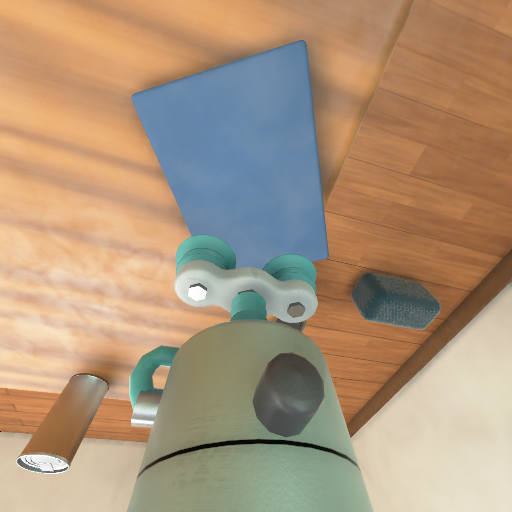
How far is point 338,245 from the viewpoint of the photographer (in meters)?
1.179

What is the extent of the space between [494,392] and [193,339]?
5.866ft

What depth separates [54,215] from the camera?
8.94 inches

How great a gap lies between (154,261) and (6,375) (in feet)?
1.077

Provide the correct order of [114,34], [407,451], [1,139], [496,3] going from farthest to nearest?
[407,451], [496,3], [1,139], [114,34]

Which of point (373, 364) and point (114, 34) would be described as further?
point (373, 364)

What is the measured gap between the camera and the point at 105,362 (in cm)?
34.4

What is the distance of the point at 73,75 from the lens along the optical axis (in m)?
0.173

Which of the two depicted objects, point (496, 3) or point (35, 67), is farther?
point (496, 3)

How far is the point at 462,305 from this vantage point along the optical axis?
1.402 metres

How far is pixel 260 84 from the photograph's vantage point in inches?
6.58

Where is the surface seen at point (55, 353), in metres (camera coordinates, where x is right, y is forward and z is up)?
(-0.282, 0.330, -0.137)

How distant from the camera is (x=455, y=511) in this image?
124.3 centimetres

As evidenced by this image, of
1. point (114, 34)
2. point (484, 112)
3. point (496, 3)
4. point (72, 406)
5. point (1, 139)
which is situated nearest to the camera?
point (114, 34)

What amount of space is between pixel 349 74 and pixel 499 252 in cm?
161.1

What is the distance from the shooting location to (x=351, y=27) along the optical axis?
0.164 metres

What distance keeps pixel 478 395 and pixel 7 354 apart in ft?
6.191

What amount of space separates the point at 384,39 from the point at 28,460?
560mm

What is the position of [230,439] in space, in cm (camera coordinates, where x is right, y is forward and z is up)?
(-0.5, 4.2, -3.3)

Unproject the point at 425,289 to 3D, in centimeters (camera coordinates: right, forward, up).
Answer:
(88.3, 122.3, -17.4)

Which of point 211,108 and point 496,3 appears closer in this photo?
point 211,108

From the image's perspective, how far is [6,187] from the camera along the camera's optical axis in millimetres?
212

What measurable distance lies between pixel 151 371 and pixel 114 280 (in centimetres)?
23.7
